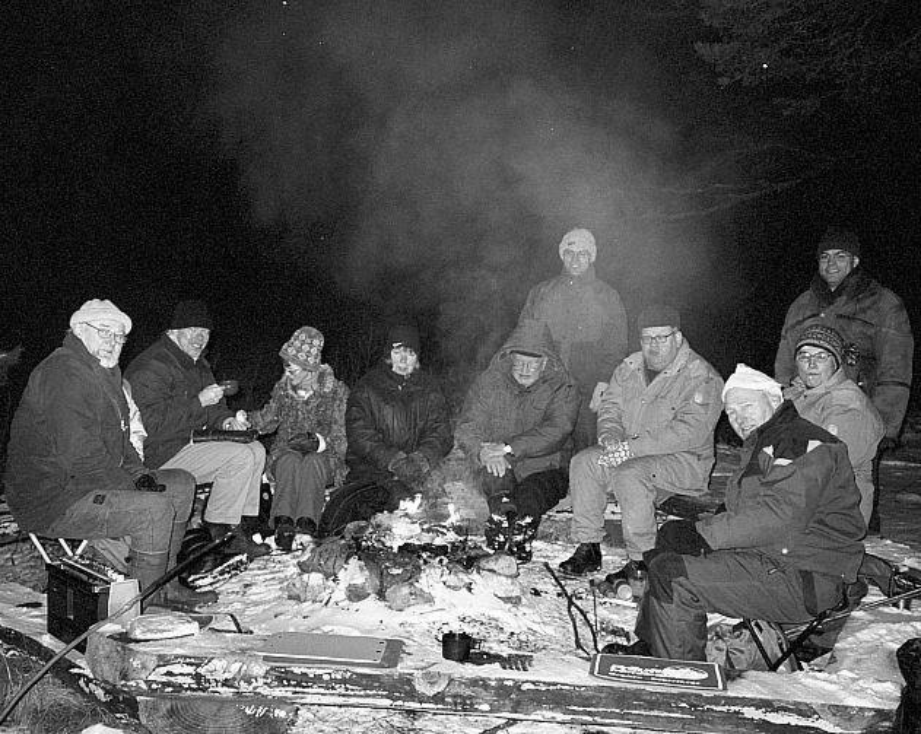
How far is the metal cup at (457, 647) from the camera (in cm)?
314.1
